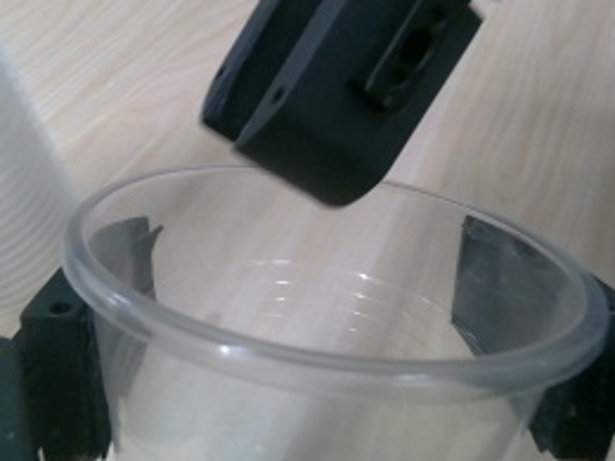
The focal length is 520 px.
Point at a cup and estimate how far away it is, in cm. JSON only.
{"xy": [320, 310], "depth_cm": 16.4}
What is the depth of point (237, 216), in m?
0.148
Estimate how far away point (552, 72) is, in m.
0.262
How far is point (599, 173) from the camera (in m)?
0.215
